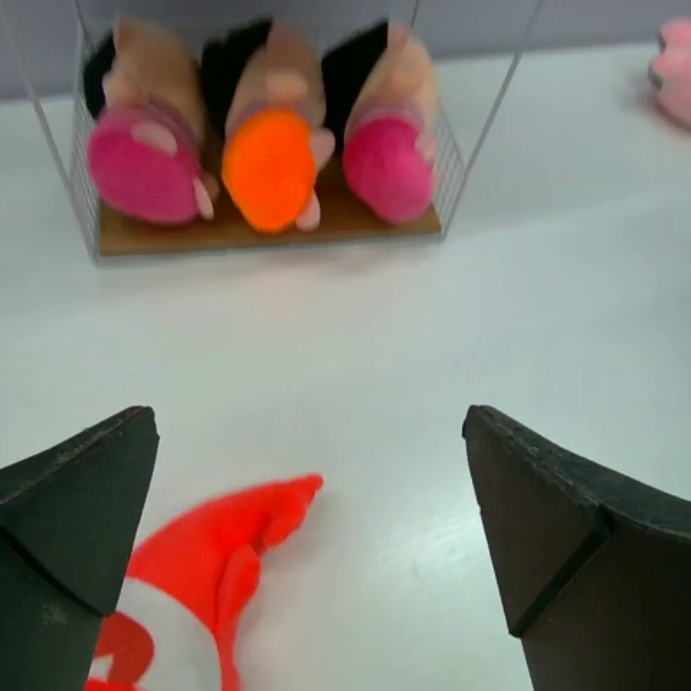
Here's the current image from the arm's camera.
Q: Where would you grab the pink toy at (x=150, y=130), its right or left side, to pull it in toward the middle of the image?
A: right
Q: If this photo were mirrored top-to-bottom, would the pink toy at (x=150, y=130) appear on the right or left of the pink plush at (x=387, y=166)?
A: left
